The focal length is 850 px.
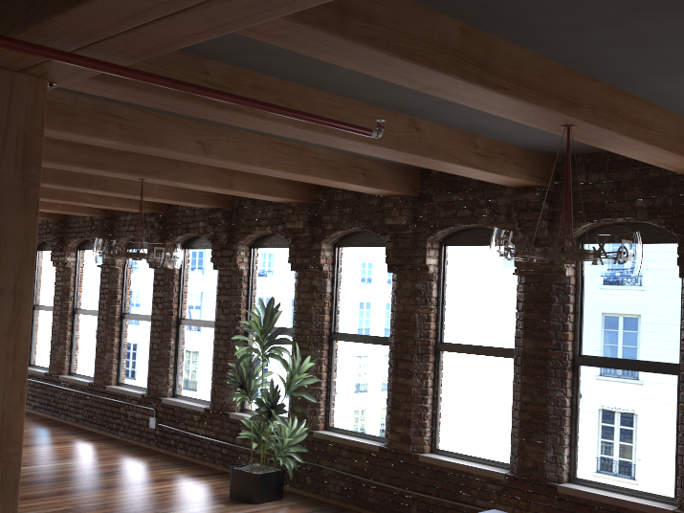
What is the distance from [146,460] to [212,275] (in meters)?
2.43

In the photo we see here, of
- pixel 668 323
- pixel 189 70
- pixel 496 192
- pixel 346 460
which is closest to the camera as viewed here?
pixel 189 70

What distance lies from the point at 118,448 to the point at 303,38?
8930 millimetres

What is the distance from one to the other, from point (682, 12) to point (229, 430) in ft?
25.2

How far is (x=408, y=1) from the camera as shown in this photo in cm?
358

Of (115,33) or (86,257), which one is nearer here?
(115,33)

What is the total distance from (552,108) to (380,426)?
494cm

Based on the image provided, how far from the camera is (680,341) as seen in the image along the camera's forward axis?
6.50 meters

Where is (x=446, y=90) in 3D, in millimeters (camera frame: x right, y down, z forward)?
(495, -789, 4035)

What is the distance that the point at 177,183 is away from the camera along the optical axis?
8008 mm

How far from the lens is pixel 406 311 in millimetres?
8232

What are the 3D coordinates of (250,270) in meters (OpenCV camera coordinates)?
(-1.11, 0.17, 10.25)

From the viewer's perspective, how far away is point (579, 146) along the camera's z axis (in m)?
6.67

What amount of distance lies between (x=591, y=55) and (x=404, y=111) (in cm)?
168

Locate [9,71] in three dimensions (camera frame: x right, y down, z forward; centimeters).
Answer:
(-153, -85, 386)

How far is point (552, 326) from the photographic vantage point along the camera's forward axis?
7.10 metres

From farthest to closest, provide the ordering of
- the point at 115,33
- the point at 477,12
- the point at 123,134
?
1. the point at 123,134
2. the point at 477,12
3. the point at 115,33

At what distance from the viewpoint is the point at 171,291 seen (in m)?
11.2

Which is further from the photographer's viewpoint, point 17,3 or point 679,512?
point 679,512

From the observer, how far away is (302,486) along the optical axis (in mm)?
9107

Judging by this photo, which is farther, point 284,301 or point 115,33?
point 284,301

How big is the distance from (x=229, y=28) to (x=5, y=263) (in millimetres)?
1602

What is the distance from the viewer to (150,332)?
11.4 metres
